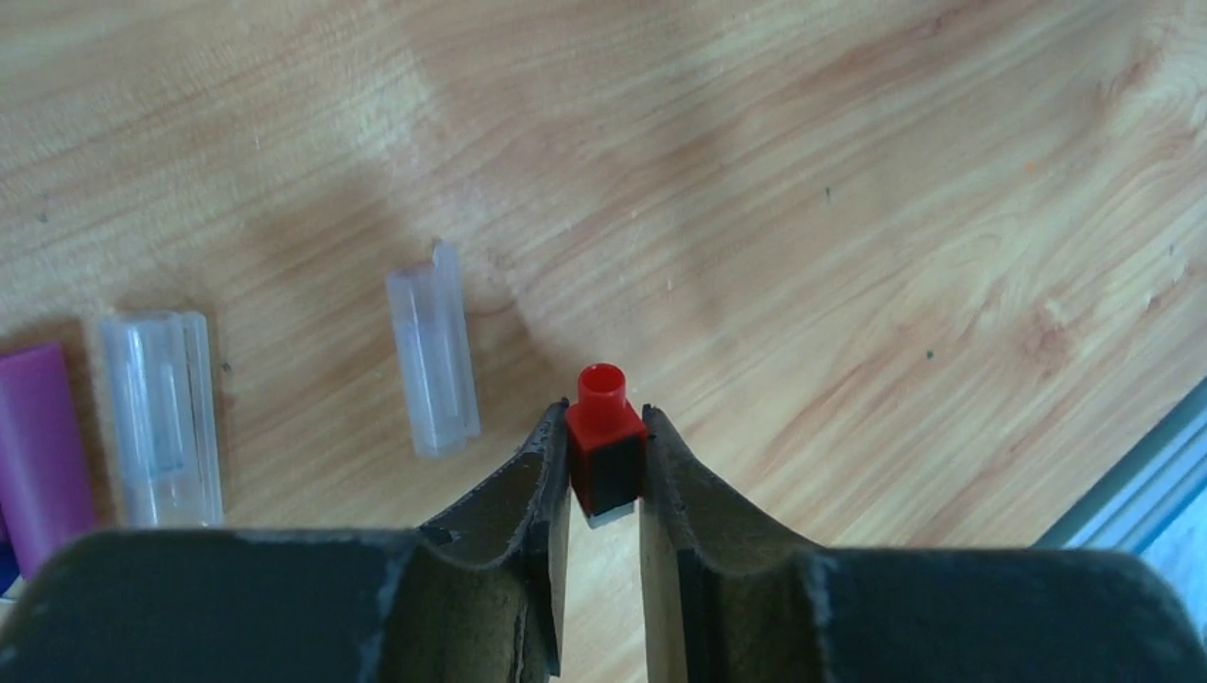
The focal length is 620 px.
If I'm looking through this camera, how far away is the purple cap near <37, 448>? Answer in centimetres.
Roughly 9.9 centimetres.

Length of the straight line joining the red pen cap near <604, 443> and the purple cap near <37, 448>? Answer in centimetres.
They're about 9.4 centimetres apart.

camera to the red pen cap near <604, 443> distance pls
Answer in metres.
It's about 0.120 metres away.

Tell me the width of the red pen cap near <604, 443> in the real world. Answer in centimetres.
Best guess: 1.5 centimetres.

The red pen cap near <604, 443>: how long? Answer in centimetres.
Best guess, 3.2 centimetres.

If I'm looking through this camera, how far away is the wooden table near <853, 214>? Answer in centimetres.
Around 18.0 centimetres.

